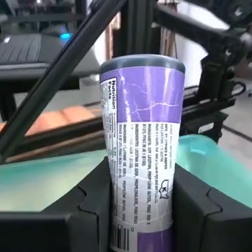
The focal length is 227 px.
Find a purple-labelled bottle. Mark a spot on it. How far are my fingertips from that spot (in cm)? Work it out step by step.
Where the fingertips would meet: at (134, 168), depth ≈ 11.0 cm
Purple-labelled bottle: at (141, 140), depth ≈ 7.4 cm
Ahead = object depth - fingertip depth = 7.4 - 11.0 = -3.6 cm
Right of the fingertips ≈ -0.1 cm
Down from the fingertips ≈ -1.5 cm
Straight-line distance = √(ahead² + right² + down²) = √((-3.6)² + (-0.1)² + (-1.5)²) = 3.9 cm
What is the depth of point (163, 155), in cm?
7.6
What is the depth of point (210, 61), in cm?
45.4
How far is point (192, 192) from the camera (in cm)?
7.1
